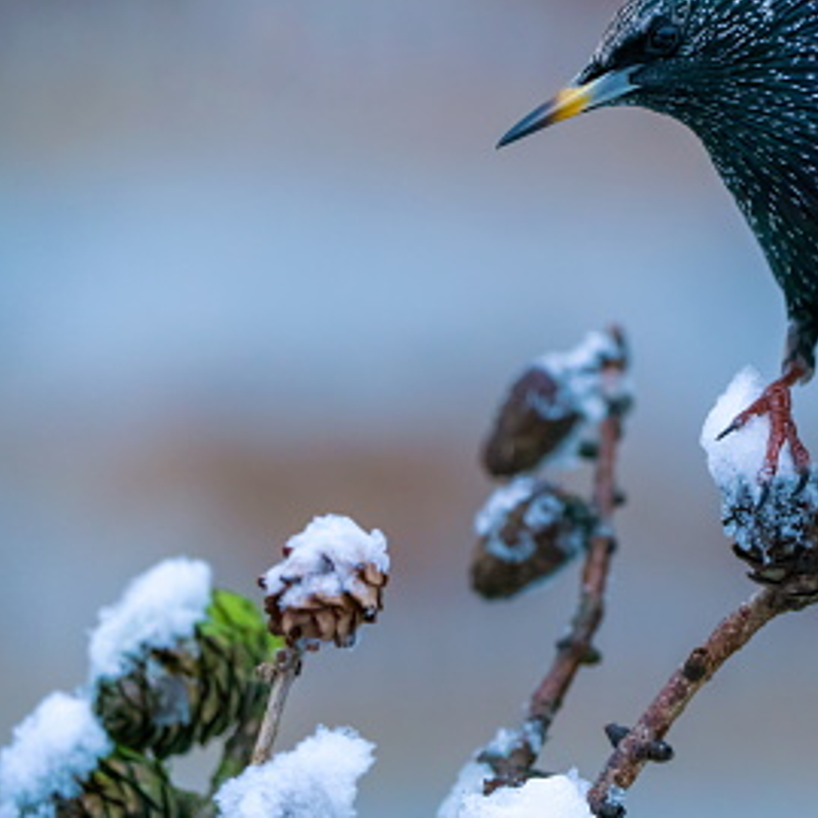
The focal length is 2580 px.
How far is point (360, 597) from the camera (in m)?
0.386
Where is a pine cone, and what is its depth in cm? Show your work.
Position in the image: (190, 682)
Edges: (114, 737), (266, 630)
Size in the image = sqrt((266 - 114)^2 + (737 - 630)^2) = 186 px
True size ≈ 3.1 cm
Distance = focal length * true size / size in the image = 2580 * 3.1 / 186 = 43.0 cm
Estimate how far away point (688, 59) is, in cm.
55.1
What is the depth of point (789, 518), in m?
0.426
